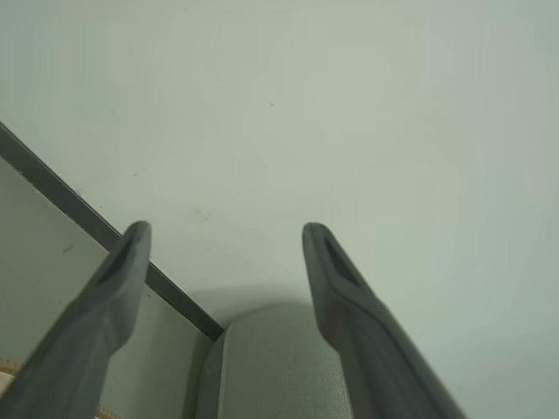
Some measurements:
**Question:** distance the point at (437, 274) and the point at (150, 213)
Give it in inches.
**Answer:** Estimated: 23.1 inches.

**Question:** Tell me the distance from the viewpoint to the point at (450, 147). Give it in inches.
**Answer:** Looks like 25.1 inches.

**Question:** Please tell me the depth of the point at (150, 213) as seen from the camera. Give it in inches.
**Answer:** Maybe 27.8 inches.

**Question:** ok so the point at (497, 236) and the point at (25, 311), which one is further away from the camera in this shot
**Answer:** The point at (497, 236) is the farther one.

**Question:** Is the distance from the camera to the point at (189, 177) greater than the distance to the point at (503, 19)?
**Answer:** Yep

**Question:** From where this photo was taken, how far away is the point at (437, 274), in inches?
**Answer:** It's about 31.7 inches away.

